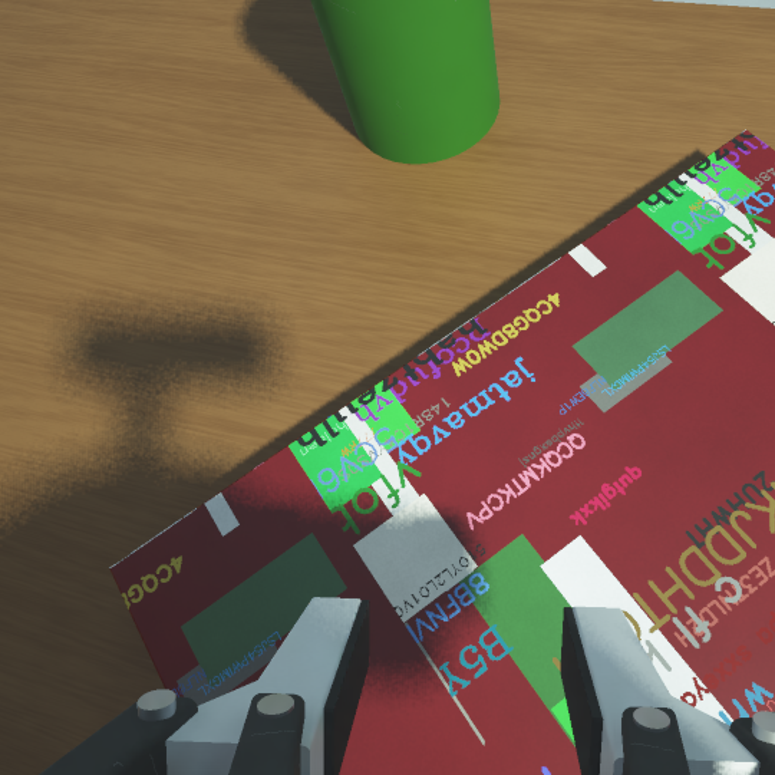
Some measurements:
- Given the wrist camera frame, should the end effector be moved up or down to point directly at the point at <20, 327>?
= up
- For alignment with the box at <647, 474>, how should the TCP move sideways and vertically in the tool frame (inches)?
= right: 2.0 and up: 0.2
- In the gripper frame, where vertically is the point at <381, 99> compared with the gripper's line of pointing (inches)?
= up: 5.0
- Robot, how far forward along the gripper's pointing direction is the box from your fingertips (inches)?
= 3.3
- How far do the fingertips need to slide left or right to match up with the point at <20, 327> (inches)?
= left: 7.2
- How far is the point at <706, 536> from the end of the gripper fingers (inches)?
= 3.8
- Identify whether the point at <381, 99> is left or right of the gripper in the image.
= left
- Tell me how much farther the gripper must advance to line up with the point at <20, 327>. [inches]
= 6.8
